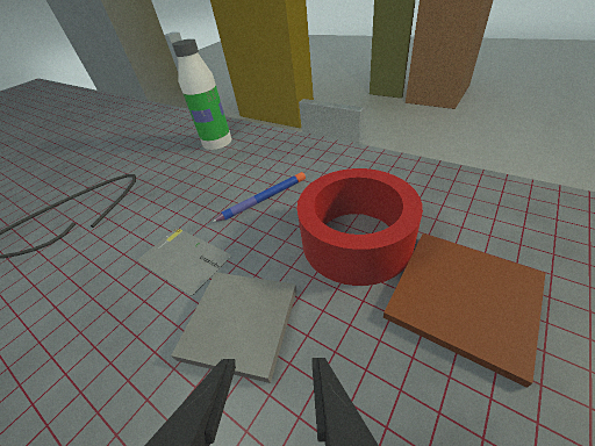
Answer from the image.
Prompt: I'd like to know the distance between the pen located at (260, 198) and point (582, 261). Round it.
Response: Roughly 30 cm.

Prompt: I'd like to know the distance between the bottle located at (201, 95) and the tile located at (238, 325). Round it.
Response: Roughly 32 cm.

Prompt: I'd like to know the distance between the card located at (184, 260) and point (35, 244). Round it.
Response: Roughly 20 cm.

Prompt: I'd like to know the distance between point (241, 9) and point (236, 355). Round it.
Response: Roughly 246 cm.

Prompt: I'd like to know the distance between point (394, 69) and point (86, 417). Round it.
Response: Roughly 289 cm.

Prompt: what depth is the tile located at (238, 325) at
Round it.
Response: Roughly 23 cm.

